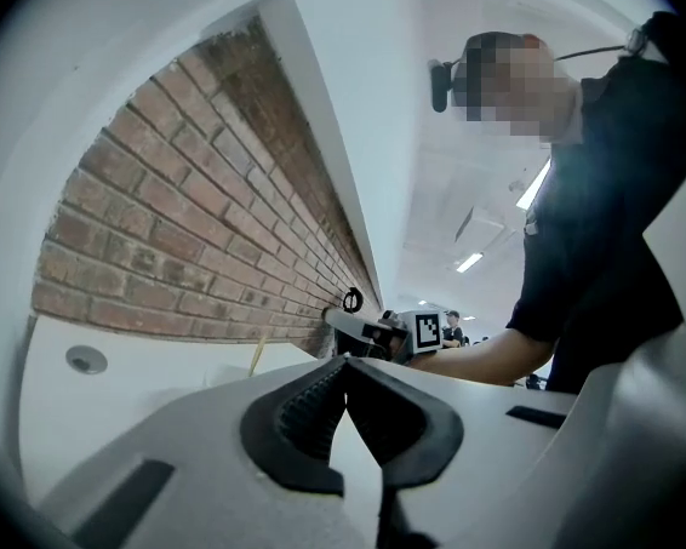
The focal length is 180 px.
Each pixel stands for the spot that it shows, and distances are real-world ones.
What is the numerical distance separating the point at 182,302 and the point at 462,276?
546.7 centimetres

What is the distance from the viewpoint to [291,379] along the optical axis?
81 millimetres

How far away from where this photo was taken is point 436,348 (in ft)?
0.863

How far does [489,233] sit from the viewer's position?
8.626 feet

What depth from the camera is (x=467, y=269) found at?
4030 mm

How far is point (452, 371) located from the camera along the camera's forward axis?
9.45 inches

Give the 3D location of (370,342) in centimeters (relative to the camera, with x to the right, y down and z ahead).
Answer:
(4.0, 10.0, 26.0)

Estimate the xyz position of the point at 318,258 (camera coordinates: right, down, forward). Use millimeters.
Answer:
(-122, -77, 887)

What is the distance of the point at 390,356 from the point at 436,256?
4569mm

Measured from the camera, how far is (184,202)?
0.285 metres

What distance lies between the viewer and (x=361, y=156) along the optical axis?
607 millimetres

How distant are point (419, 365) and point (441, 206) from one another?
3.204m

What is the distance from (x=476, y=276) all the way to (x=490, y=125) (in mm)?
3813

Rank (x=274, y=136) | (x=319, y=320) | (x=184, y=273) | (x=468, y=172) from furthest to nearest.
(x=468, y=172)
(x=319, y=320)
(x=274, y=136)
(x=184, y=273)

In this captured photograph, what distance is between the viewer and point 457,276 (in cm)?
455.0

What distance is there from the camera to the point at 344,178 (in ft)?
2.111

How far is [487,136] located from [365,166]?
201.6cm

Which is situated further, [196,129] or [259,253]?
[259,253]

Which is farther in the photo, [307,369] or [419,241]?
[419,241]

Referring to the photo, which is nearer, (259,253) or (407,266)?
(259,253)

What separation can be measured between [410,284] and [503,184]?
3.855 metres

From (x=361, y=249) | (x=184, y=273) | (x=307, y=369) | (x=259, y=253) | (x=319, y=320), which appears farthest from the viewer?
(x=361, y=249)

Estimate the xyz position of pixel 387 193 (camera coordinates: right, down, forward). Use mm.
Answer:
(287, -526, 1105)
